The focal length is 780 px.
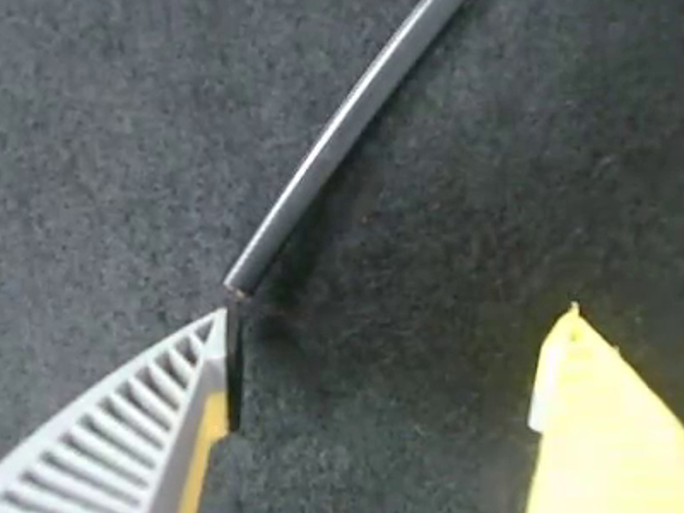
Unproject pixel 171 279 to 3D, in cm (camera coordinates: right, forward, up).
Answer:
(-2.8, 12.7, -0.4)

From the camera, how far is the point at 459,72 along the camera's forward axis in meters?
0.116

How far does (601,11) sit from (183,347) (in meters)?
0.076

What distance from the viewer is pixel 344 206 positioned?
0.122 meters

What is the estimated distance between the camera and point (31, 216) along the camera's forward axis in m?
0.127

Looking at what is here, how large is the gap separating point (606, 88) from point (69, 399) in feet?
0.328

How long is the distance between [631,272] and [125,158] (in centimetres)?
8.0

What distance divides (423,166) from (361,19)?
24 millimetres

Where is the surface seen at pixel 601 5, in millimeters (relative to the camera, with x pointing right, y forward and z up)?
(36, 112, 35)

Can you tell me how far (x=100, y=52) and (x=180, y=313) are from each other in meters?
0.044

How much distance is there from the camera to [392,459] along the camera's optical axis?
5.11 inches

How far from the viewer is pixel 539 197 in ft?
0.389

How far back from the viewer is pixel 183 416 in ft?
0.320

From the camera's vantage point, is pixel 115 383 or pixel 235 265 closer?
pixel 115 383

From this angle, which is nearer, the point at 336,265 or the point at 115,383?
the point at 115,383

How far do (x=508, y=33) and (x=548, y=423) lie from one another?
5.5cm

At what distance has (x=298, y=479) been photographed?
0.434 feet

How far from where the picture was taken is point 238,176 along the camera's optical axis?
4.81 inches

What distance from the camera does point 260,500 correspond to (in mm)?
134

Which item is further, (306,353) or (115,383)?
(306,353)

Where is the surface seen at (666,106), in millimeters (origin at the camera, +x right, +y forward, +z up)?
(46, 114, 21)
